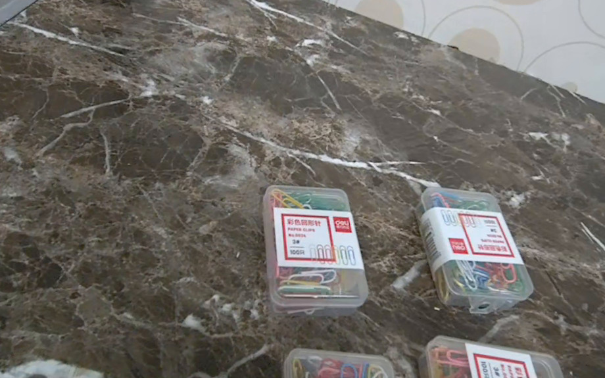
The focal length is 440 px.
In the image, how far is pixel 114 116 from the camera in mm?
298

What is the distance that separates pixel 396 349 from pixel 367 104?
194 millimetres

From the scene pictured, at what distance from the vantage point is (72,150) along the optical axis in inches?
10.76

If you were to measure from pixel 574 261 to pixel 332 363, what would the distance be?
0.208 m

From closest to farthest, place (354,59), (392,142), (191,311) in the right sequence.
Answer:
(191,311) → (392,142) → (354,59)

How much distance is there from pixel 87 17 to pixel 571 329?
1.358 ft

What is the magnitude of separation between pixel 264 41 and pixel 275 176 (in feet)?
0.494

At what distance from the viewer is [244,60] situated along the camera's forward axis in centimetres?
37.1

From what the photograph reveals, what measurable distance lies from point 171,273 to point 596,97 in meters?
0.496

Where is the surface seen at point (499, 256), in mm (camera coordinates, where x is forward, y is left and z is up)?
(275, -117, -37)

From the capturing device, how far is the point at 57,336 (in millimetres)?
209

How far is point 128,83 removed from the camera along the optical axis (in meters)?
0.320

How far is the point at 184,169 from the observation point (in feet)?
0.937

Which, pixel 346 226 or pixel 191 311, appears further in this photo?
pixel 346 226

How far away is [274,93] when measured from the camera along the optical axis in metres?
0.353

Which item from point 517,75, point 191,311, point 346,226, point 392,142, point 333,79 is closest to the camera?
point 191,311

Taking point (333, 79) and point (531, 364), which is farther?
point (333, 79)

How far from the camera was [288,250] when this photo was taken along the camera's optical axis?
24.0 centimetres

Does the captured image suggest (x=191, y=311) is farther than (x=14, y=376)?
Yes

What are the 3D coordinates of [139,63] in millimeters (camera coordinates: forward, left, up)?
(337, 129, 93)

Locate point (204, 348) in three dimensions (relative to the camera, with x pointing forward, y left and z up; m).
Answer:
(0.224, 0.050, -0.074)

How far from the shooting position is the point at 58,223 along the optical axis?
0.795 ft
